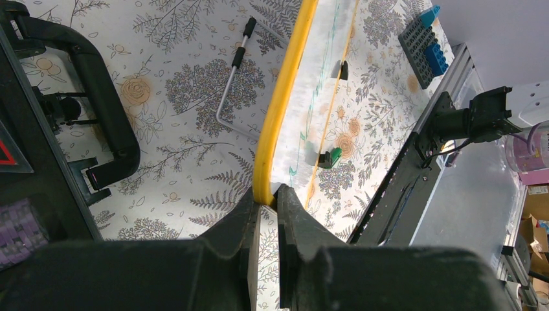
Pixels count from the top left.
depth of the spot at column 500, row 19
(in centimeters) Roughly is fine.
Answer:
approximately 68 centimeters
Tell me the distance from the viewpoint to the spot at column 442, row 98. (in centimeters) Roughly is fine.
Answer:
approximately 64 centimeters
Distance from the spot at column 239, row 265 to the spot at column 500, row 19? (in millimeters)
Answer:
approximately 911 millimeters
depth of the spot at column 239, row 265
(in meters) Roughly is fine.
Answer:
approximately 0.06 meters
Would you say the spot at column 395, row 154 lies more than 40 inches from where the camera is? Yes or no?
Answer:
no
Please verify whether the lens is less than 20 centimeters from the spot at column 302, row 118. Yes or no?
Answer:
yes
